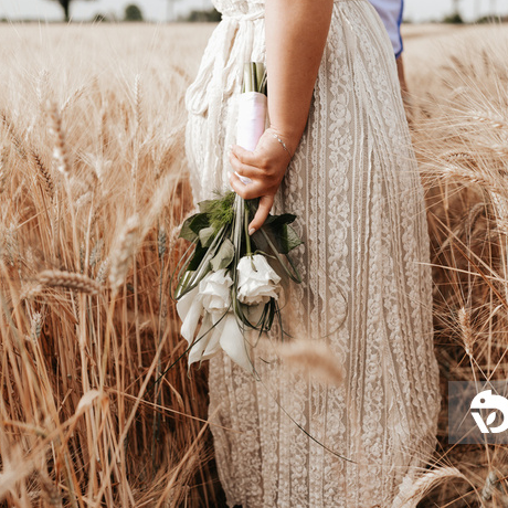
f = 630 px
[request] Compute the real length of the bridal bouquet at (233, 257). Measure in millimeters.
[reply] 455mm
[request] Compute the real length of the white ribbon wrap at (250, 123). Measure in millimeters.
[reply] 144mm
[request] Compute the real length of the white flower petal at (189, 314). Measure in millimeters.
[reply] 86mm
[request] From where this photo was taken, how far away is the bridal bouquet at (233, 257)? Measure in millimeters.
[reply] 966mm
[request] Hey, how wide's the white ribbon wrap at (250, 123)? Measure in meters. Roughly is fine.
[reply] 0.05m
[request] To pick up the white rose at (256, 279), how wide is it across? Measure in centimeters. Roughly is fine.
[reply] 7cm
